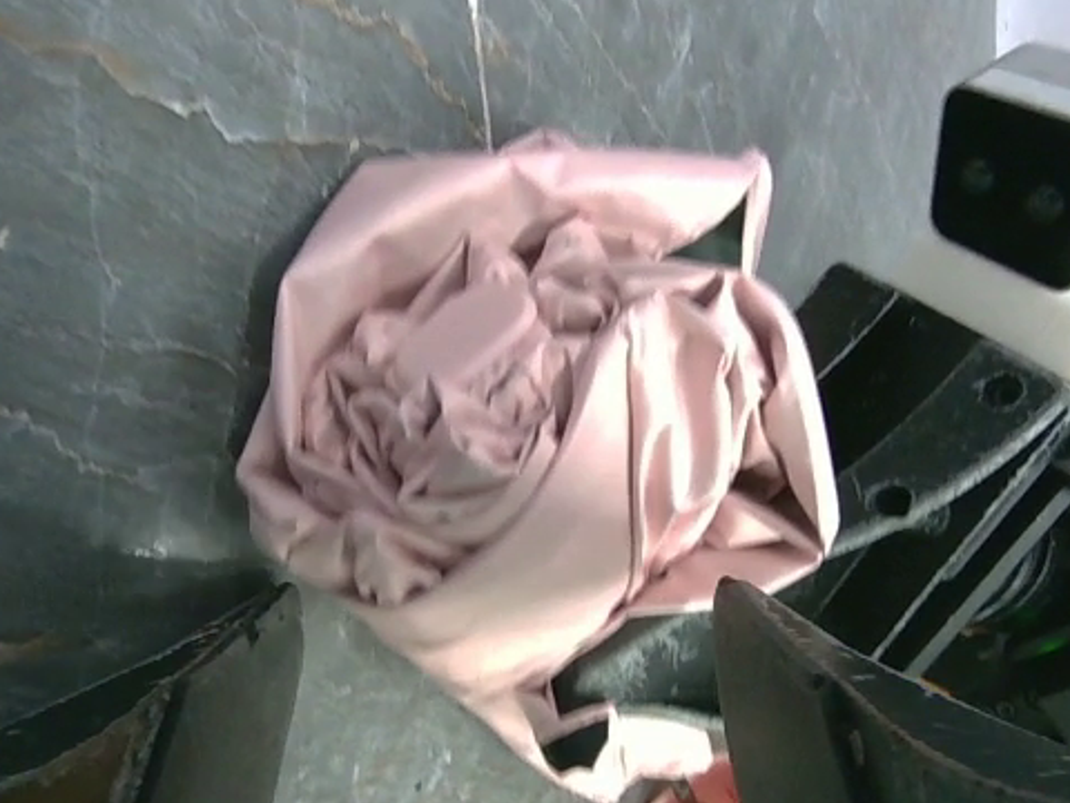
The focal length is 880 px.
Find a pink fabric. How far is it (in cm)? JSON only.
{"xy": [533, 427], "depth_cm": 12.9}
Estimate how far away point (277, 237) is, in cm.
13.3
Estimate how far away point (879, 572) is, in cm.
18.9
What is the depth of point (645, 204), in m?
0.140
